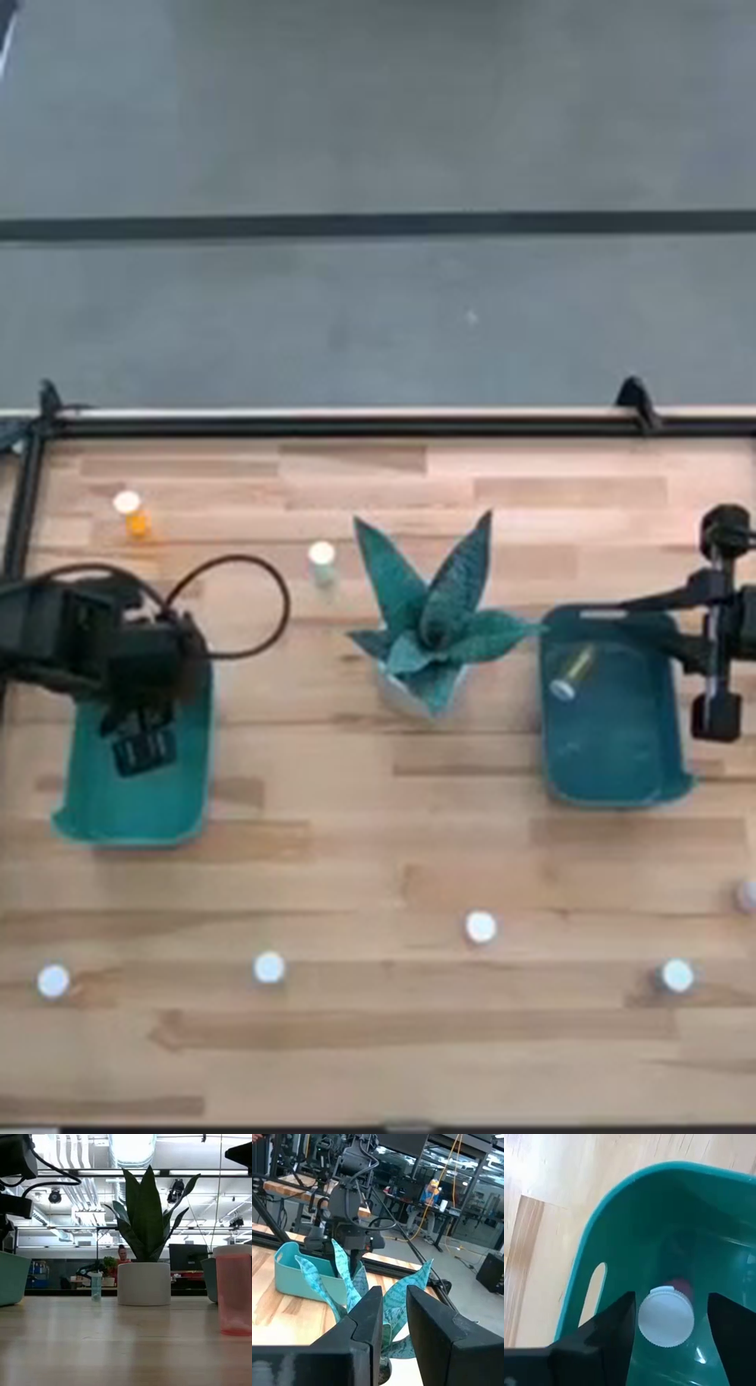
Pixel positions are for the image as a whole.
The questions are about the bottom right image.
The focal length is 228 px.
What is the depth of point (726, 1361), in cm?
8.6
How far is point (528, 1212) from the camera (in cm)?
17.9
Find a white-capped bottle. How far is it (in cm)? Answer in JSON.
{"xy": [665, 1317], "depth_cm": 10.3}
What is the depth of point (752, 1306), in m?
0.156
